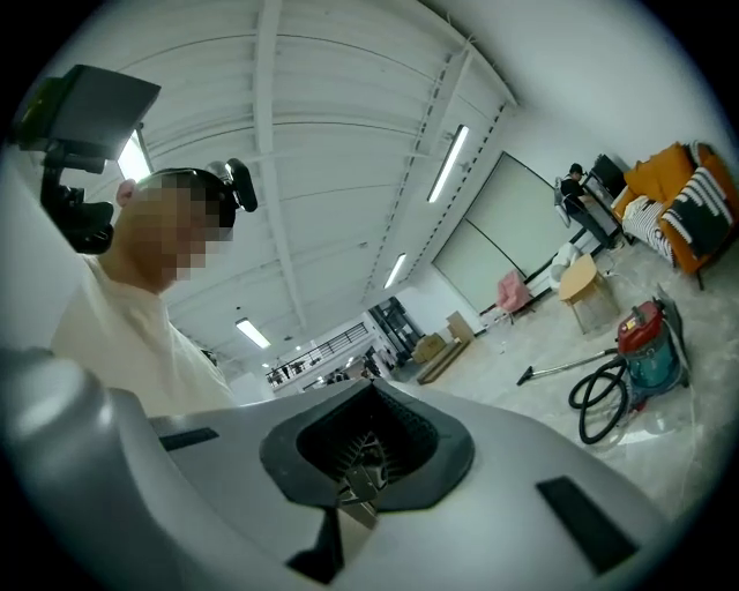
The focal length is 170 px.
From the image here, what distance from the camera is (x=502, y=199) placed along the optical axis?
291.4 centimetres

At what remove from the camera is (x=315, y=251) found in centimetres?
247.4

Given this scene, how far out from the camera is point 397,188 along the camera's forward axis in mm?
2406

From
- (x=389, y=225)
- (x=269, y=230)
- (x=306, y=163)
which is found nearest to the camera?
(x=306, y=163)

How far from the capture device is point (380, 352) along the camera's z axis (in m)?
5.661

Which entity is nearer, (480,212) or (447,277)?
(480,212)

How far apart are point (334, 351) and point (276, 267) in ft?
11.522

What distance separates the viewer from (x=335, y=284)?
3521mm

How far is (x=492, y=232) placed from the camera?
343.5 cm

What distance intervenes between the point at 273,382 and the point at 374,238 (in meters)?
4.904

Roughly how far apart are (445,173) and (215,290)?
3.501 meters

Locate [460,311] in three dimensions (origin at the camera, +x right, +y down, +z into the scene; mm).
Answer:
(2689, 418, 4891)

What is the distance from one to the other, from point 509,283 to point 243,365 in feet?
21.806

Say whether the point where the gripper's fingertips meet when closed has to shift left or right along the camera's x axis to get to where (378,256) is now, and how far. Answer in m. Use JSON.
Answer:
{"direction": "right", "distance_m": 0.177}

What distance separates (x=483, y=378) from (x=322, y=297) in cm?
327.0

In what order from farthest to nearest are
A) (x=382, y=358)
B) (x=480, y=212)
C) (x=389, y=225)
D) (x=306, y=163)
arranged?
(x=382, y=358)
(x=480, y=212)
(x=389, y=225)
(x=306, y=163)

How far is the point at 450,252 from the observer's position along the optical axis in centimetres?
459.0

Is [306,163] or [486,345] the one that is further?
[486,345]

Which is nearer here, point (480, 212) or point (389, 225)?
point (389, 225)

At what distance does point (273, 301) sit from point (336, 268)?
1.257 meters

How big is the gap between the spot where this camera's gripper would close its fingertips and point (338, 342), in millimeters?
5325

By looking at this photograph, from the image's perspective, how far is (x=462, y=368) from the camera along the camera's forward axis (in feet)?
10.914

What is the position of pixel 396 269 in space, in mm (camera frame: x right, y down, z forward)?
(603, -631, 3938)

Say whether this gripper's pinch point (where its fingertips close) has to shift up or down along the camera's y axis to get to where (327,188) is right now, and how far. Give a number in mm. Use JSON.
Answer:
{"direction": "up", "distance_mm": 1292}

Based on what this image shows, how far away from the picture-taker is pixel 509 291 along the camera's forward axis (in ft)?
10.668

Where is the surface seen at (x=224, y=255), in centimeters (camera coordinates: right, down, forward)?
(-164.6, -47.0, 161.7)

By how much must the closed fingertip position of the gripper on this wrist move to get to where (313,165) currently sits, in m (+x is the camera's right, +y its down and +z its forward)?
(-0.561, -1.373, 1.361)
